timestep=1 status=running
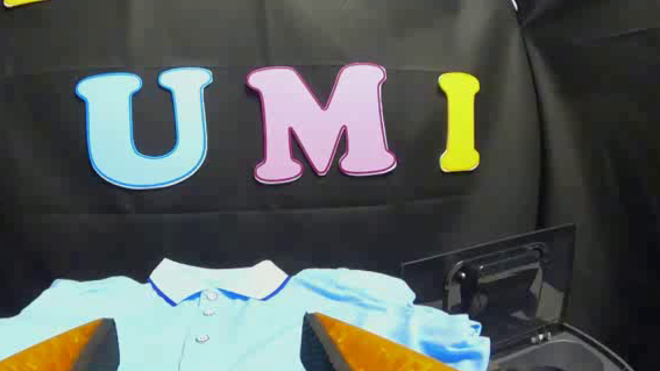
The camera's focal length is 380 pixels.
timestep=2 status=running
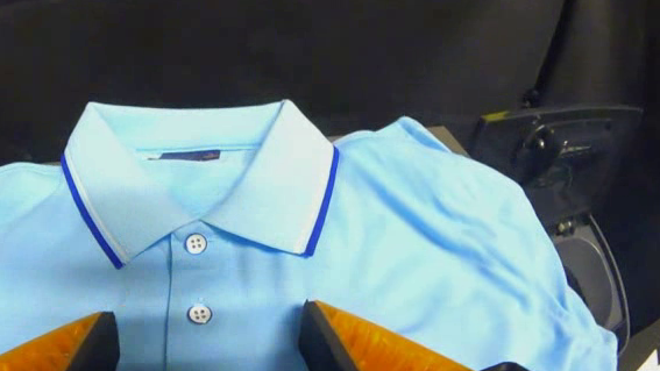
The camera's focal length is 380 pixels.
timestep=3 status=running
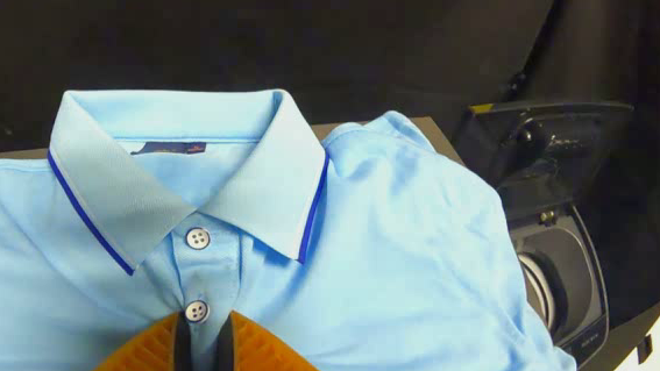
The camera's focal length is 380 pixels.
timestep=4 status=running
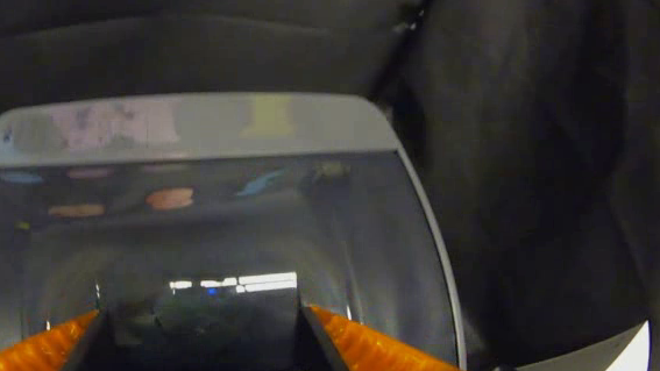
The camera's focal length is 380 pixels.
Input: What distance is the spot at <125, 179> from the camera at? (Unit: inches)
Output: 9.5 inches from the camera.
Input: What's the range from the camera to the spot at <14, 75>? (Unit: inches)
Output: Close to 19.5 inches.
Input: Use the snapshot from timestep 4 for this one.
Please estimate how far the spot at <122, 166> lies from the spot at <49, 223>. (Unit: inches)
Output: Somewhere around 2.9 inches.
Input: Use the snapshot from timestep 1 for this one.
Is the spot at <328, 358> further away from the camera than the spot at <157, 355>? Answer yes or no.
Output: no
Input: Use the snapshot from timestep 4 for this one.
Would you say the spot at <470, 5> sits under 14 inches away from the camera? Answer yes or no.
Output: no
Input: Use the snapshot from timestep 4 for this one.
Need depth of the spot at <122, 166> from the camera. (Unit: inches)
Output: About 9.5 inches from the camera.
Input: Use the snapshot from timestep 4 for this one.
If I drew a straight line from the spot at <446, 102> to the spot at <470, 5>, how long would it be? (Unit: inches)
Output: Just about 10.1 inches.
